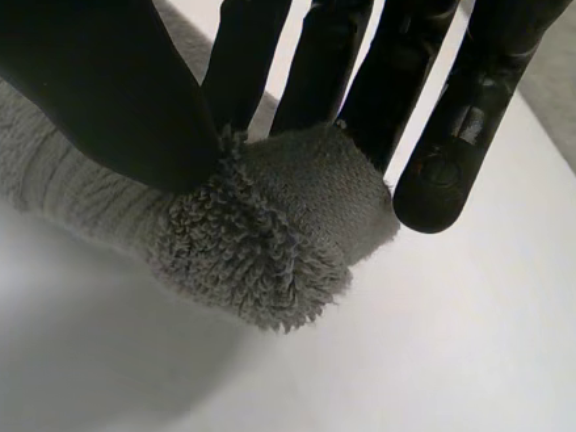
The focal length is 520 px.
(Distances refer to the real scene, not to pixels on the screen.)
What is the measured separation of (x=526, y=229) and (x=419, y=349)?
233 millimetres

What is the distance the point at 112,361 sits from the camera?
20.8 centimetres

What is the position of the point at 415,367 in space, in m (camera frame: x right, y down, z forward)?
(0.076, 0.091, 0.312)

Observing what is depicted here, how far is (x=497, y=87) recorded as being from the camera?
0.113 metres

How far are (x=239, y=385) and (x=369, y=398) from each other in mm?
81

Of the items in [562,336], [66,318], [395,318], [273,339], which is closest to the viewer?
[66,318]

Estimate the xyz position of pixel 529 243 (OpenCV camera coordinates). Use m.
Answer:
(0.221, 0.025, 0.481)

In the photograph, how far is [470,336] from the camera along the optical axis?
0.358 metres

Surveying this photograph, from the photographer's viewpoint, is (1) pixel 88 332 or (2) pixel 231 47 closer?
(2) pixel 231 47

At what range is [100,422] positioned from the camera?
0.640ft

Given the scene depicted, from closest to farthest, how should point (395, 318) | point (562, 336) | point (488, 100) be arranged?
point (488, 100)
point (395, 318)
point (562, 336)

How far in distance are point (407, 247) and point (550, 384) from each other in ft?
0.505

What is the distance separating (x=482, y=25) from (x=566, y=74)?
0.615 meters

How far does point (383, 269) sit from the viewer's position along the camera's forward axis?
0.337 m

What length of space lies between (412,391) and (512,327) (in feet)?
0.448

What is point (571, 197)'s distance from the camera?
0.606 metres

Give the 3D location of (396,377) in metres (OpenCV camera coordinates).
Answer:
(0.063, 0.093, 0.299)

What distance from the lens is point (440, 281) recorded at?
369mm

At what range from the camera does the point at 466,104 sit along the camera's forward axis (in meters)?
0.113

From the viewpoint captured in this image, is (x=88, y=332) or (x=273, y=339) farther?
(x=273, y=339)

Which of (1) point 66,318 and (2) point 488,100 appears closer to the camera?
(2) point 488,100

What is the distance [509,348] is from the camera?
0.379 m

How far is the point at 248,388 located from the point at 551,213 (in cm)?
43.3
